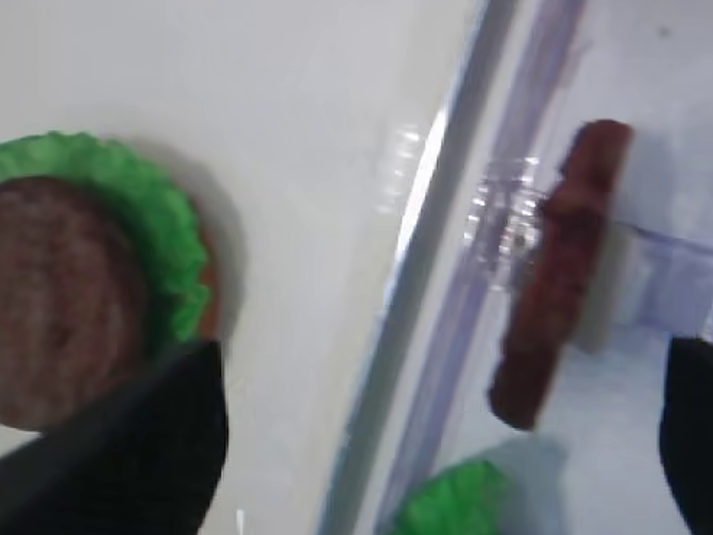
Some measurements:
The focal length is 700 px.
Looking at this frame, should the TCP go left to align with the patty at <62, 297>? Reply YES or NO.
YES.
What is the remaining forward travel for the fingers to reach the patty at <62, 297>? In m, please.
Approx. 0.117 metres.
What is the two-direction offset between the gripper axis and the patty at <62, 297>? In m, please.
Left by 0.131 metres, down by 0.041 metres.
